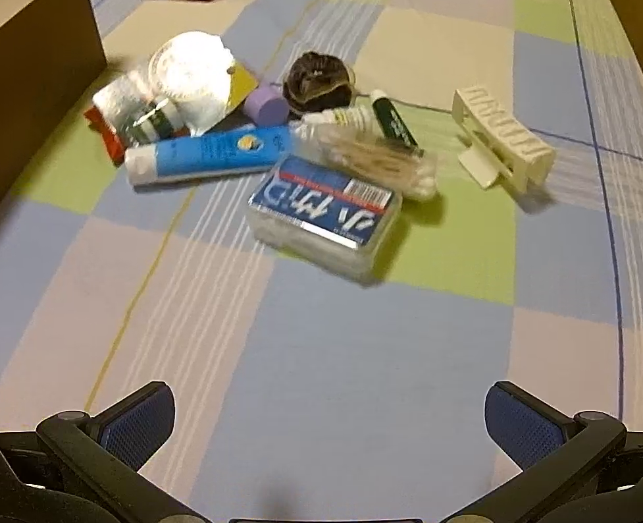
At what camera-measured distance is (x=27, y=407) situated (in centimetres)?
25.1

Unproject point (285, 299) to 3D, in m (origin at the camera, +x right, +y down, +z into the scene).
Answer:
(-0.022, 0.023, 0.294)

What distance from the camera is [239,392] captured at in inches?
10.28

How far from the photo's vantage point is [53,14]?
0.346 meters

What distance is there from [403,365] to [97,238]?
0.224 metres

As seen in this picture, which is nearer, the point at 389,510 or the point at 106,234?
the point at 389,510

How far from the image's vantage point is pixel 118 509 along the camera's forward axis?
60 millimetres

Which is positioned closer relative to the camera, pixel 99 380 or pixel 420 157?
pixel 99 380

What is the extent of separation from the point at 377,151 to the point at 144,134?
0.171m

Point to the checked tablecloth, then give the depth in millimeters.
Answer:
[327,352], 274 millimeters

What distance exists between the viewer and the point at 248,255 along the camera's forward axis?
1.025 feet

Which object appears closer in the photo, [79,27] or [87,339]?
[87,339]

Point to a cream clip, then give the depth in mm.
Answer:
(505, 141), 309 mm

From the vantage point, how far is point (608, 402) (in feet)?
0.814

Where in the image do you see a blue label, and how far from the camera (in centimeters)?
(324,217), 28.9 centimeters

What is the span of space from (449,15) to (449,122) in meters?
0.193

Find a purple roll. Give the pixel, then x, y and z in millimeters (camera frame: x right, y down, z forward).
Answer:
[266, 105], at (-42, -118, 359)

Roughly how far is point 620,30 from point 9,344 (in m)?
0.717

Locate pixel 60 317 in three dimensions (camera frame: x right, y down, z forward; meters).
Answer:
(-0.170, 0.036, 0.287)

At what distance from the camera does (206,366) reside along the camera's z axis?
10.63 inches

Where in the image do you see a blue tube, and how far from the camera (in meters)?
[212, 155], 0.338 meters

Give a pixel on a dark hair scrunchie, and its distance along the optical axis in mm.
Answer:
[317,82], 360 mm

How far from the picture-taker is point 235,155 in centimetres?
34.3
